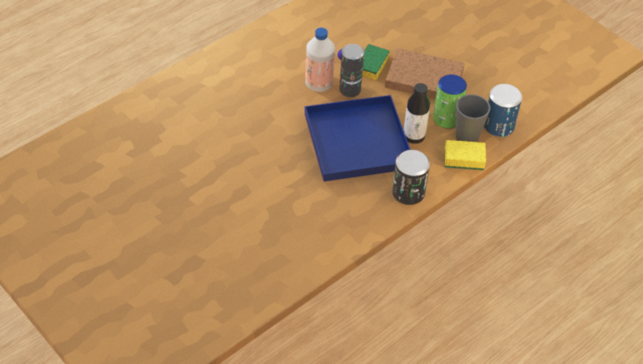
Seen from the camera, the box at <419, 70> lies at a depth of 2.7 metres.
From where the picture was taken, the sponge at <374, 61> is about 2.7 metres away.
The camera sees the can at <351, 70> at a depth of 2.6 metres.
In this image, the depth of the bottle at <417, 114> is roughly 2.5 metres.
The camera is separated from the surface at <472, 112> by 2.6 metres.
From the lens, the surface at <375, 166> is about 2.5 metres away.
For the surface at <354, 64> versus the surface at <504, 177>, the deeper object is the surface at <504, 177>.
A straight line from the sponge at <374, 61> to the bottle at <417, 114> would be 0.3 metres long.
